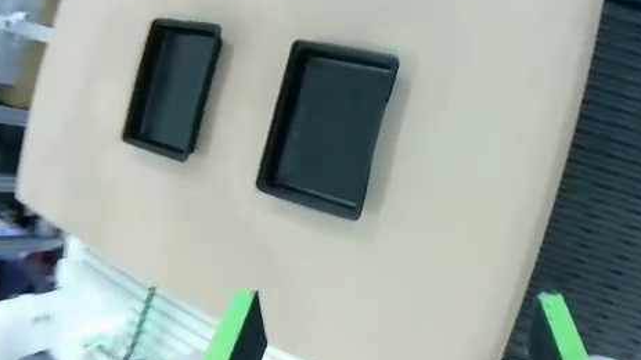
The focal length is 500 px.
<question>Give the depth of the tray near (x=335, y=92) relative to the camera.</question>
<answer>The camera sees the tray near (x=335, y=92) at a depth of 58.7 cm.</answer>
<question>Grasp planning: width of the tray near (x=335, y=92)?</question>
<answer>Edge to edge, the tray near (x=335, y=92) spans 12.5 cm.</answer>
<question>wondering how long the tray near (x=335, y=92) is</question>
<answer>The longest visible dimension of the tray near (x=335, y=92) is 18.8 cm.</answer>
